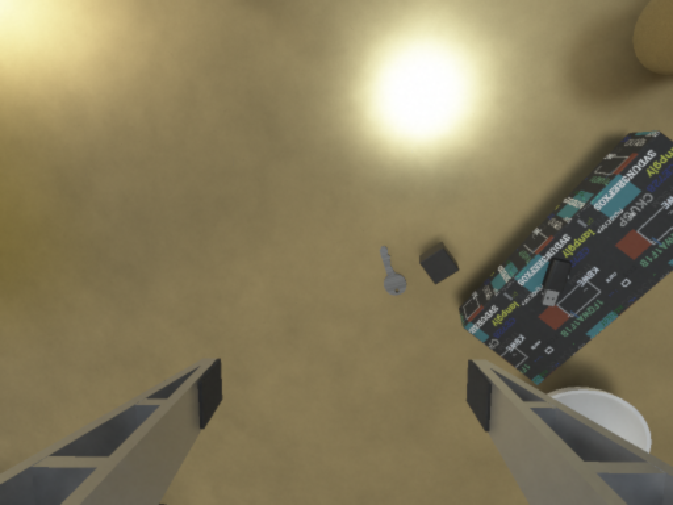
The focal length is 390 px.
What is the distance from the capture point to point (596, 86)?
284 mm

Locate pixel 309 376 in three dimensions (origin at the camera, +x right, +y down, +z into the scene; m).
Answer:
(-0.028, 0.128, 0.400)

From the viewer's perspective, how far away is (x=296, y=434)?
0.423 m

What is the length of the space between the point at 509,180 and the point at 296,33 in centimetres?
21.1

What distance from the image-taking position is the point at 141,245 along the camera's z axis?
1.318 feet

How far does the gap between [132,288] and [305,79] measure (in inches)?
11.18

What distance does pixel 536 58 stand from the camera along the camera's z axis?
0.287 meters

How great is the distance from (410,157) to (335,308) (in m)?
0.156

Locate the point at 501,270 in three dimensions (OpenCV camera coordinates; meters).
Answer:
(0.137, 0.015, 0.321)

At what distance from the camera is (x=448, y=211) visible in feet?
1.077

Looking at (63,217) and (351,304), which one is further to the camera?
(63,217)

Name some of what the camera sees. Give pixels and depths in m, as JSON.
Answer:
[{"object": "plug", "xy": [555, 280], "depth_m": 0.277}, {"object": "box", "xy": [602, 255], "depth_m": 0.275}, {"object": "block", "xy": [438, 263], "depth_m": 0.318}, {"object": "key", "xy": [392, 276], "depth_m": 0.350}]

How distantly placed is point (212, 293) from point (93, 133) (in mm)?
194

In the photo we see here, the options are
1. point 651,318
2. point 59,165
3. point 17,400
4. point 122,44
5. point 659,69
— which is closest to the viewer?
point 659,69

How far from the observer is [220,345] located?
41.3cm

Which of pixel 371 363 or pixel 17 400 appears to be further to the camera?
pixel 17 400

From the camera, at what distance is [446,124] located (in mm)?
311

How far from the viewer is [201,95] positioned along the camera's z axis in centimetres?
34.7
